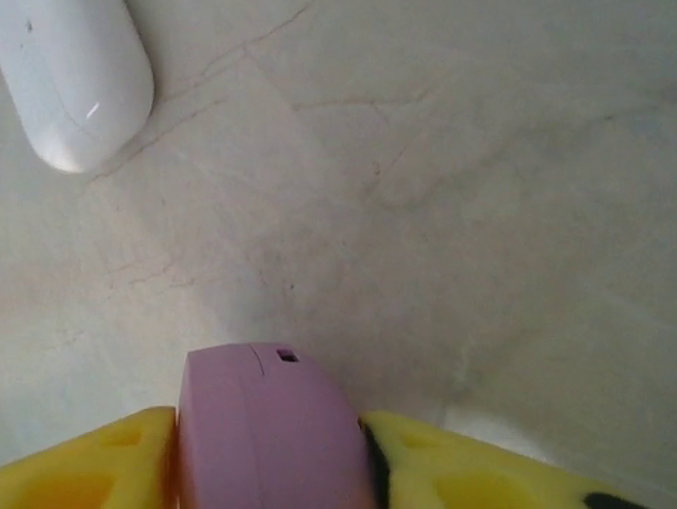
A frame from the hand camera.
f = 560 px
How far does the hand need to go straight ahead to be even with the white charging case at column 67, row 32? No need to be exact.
6 cm
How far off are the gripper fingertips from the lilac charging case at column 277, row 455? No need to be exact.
2 cm
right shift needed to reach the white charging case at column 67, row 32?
No
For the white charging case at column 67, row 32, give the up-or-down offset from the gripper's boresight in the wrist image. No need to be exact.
6 cm up
